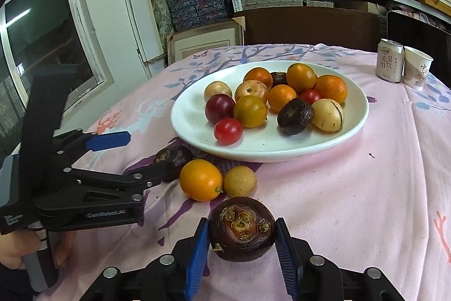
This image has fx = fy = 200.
Q: Estimate depth: the dark purple mangosteen.
[A] 6 centimetres
[B] 11 centimetres
A: [B]
Q: Would you say the small tan fruit near (x=240, y=181) or the yellow-green fruit near (x=250, y=111) is farther from the camera?
[A] the small tan fruit
[B] the yellow-green fruit
A: [B]
Q: Pick the nearer of the drink can and the wide white plate.
[A] the wide white plate
[B] the drink can
A: [A]
Q: how wide would u say the yellow-green fruit near (x=250, y=111) is
[A] 6 centimetres
[B] 4 centimetres
[C] 15 centimetres
[D] 9 centimetres
A: [B]
Q: With the gripper opened to 1 centimetre, will the small red tomato fit between the fingers?
[A] No
[B] Yes
A: [A]
Q: Is the dark red plum nearer to the camera than the orange, or the other way round?
[A] the dark red plum
[B] the orange
A: [B]
Q: How far does the camera sit from the small red tomato?
[A] 10 centimetres
[B] 36 centimetres
[C] 19 centimetres
A: [C]
